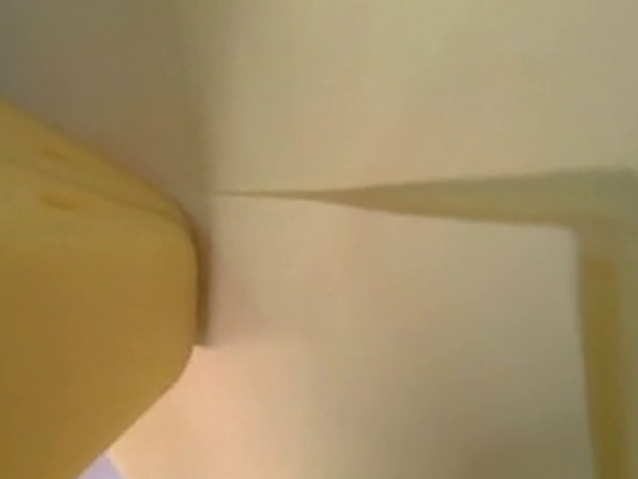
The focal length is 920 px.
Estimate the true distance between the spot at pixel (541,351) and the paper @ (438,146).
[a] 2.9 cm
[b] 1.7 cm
[b]
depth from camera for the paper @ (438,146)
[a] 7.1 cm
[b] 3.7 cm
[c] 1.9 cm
[a]
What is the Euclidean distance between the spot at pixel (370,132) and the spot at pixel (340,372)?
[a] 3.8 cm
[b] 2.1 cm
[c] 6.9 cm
[b]
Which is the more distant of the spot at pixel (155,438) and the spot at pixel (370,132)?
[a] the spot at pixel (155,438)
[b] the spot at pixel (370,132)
[a]
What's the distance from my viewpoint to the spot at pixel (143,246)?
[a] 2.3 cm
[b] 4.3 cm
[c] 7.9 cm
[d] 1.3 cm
[c]
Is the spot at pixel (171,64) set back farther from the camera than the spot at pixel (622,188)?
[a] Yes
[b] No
[a]
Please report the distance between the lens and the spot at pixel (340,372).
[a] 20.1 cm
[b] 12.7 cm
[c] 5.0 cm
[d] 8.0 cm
[d]
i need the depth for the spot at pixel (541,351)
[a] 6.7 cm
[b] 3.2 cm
[a]
